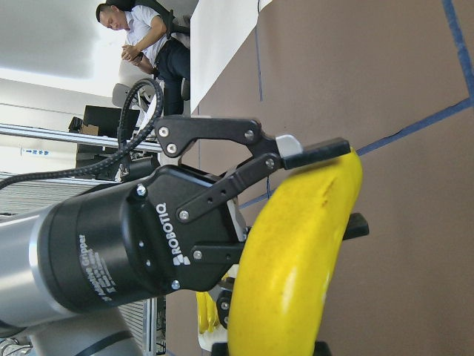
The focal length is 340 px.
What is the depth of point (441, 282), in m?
0.346
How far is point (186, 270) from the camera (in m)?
0.207
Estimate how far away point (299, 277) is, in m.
0.130
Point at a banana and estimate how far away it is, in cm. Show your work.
Location: (289, 259)
Opposite edges: (247, 240), (334, 265)
Size in the image = sqrt((334 - 247)^2 + (265 - 240)^2) = 91 px
Real size ≈ 3.8 cm
Depth = focal length * real size / size in the image = 340 * 3.8 / 91 = 14.2 cm
